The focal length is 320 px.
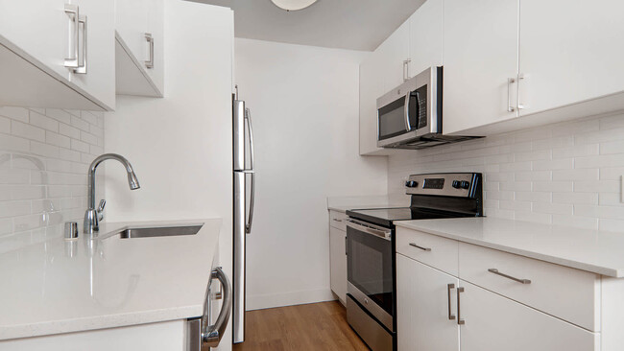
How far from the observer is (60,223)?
130 centimetres

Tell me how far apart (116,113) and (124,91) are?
159 millimetres

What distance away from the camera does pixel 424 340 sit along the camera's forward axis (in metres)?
1.51

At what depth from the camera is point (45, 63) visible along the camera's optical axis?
660 millimetres

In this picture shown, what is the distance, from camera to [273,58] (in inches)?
115

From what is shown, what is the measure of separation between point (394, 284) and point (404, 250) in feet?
0.76

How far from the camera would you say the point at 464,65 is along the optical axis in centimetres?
167

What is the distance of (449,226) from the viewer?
59.6 inches

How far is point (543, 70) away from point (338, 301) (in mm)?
2441

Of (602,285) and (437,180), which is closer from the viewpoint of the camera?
(602,285)

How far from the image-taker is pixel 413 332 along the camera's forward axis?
160cm

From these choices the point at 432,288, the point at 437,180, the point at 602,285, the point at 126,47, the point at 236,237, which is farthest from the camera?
the point at 437,180

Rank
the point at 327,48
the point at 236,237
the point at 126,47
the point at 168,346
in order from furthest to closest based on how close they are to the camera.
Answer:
the point at 327,48 > the point at 236,237 > the point at 126,47 > the point at 168,346

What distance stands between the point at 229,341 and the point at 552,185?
1843 millimetres

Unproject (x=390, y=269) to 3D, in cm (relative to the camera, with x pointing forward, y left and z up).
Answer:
(181, -45, -54)

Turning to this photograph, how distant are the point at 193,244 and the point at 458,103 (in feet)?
4.93

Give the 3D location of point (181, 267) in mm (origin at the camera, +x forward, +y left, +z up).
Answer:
(803, 331, -233)

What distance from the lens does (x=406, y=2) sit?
230 centimetres

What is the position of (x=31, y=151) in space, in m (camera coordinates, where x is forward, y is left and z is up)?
(1.12, 1.00, 0.09)

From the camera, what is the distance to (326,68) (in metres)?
3.05

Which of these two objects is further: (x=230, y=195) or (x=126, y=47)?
(x=230, y=195)

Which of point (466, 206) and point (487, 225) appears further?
point (466, 206)

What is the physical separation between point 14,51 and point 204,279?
22.5 inches
